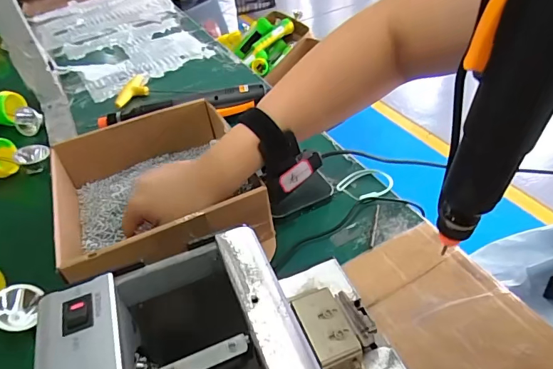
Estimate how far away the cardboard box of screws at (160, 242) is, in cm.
45.0
